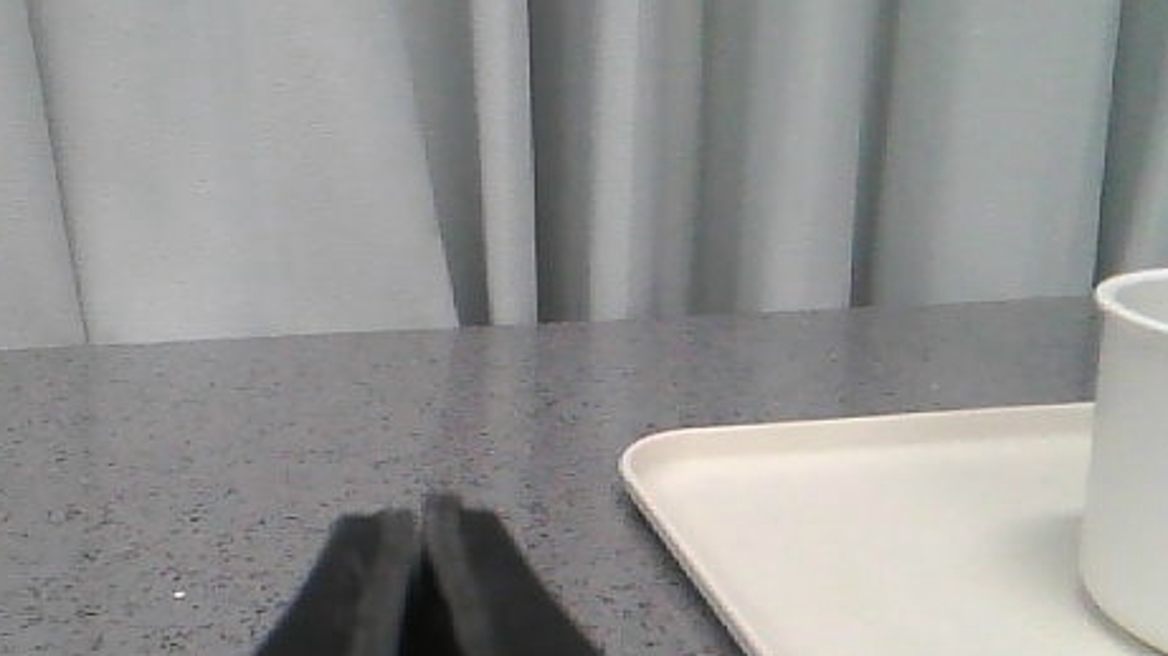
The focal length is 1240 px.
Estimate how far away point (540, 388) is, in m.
0.55
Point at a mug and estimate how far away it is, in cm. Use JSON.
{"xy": [1164, 464], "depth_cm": 30.5}
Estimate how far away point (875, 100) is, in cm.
67.8
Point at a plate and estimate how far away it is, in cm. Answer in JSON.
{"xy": [870, 591], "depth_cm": 35.9}
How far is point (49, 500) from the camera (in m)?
0.44
